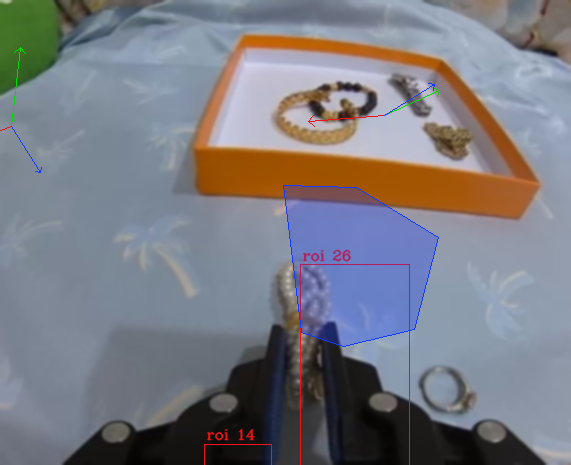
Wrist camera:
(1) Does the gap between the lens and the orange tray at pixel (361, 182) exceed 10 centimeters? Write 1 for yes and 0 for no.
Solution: 1
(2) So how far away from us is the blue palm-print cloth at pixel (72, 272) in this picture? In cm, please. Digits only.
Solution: 15.0
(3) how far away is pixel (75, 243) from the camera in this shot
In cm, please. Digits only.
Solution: 16.2
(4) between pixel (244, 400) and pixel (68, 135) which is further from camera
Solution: pixel (68, 135)
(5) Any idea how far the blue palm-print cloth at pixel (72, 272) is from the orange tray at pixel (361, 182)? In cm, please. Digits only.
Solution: 15.4
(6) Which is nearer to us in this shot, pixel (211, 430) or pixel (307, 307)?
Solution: pixel (211, 430)
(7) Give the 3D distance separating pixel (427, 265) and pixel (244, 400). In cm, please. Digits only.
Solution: 12.2
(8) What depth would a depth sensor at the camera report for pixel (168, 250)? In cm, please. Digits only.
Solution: 16.4
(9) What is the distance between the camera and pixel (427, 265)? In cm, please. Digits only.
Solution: 16.8
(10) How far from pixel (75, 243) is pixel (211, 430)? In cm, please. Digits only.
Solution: 13.8
